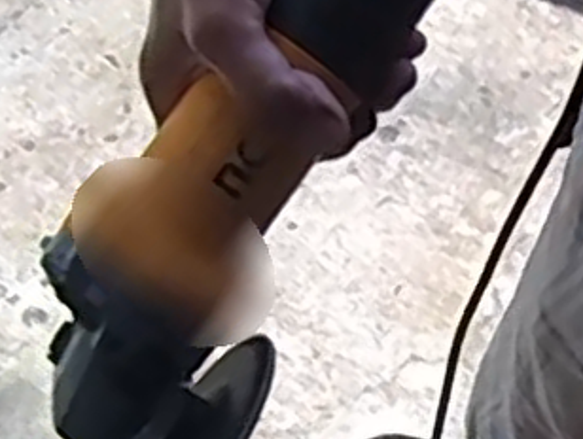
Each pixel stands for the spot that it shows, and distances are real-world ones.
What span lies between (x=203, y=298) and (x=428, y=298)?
3.359 ft

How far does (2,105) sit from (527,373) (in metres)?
1.13

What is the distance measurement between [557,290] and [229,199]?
215 millimetres

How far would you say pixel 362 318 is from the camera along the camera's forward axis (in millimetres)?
1419

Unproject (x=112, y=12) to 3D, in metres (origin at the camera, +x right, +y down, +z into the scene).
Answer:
(-0.266, -0.308, 1.744)

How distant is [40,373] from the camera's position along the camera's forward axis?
1341mm

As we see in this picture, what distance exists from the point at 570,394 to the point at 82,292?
30.7 cm

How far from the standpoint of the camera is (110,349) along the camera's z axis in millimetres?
424

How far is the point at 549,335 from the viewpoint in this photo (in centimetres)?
59.3

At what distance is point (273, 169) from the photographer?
43.9 centimetres

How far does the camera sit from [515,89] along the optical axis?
5.498ft

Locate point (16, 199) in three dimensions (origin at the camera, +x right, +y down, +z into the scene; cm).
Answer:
(-35.5, -2.6, 151.5)

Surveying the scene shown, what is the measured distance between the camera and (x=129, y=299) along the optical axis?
422 mm

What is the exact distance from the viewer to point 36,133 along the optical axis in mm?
1578

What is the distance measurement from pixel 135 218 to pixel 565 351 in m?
0.27

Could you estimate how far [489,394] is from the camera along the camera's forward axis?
0.78 meters

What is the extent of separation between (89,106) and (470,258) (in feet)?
1.84

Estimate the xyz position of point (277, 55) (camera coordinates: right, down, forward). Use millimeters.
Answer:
(-5, -58, 413)
